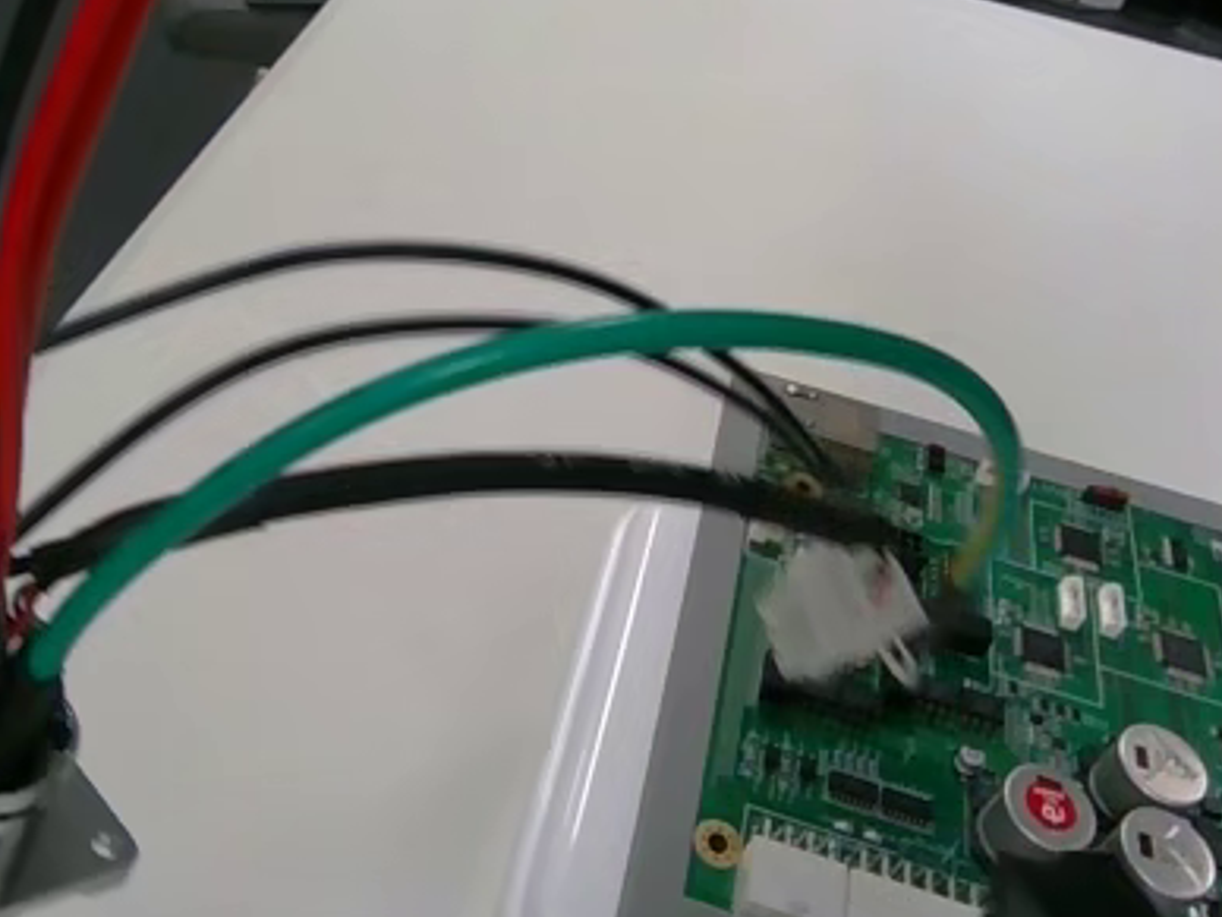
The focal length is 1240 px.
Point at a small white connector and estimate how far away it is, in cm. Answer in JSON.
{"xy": [848, 619], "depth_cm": 28.2}
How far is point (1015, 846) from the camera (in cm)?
23.9
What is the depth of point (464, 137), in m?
0.66
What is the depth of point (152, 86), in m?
2.01
